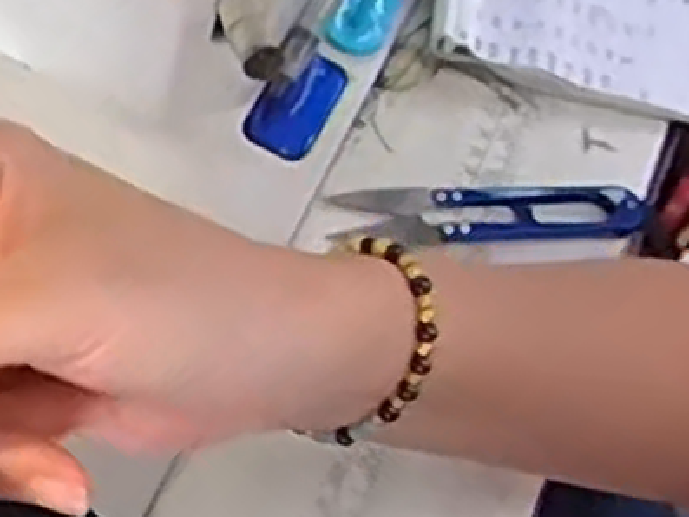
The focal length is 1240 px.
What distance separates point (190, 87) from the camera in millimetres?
468

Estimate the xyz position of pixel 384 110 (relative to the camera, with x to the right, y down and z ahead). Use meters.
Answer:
(0.016, -0.062, 0.517)

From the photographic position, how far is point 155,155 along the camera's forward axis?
18.29 inches

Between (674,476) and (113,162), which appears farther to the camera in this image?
(113,162)

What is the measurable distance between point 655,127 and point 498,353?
0.238 meters

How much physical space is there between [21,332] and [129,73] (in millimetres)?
257

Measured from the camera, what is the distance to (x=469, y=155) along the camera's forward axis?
0.510m

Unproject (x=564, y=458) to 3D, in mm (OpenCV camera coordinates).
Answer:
(64, 58, 379)

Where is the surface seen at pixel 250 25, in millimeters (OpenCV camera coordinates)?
(-31, -78, 409)

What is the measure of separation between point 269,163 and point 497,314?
0.183m

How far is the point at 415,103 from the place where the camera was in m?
0.521

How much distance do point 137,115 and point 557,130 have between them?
0.176 metres

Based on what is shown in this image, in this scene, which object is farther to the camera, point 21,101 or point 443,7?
point 443,7

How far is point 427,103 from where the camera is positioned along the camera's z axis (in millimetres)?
521

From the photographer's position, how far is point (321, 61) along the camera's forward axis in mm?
519

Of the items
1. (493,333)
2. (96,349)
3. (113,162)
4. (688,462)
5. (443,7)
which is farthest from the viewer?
(443,7)

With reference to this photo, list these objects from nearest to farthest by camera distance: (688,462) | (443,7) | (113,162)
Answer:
(688,462), (113,162), (443,7)

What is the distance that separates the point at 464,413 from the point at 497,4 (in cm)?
25.1

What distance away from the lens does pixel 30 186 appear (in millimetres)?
234

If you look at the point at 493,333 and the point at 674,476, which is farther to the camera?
the point at 674,476

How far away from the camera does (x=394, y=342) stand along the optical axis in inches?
11.53

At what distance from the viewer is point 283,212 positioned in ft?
1.578

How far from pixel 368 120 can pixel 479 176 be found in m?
0.051
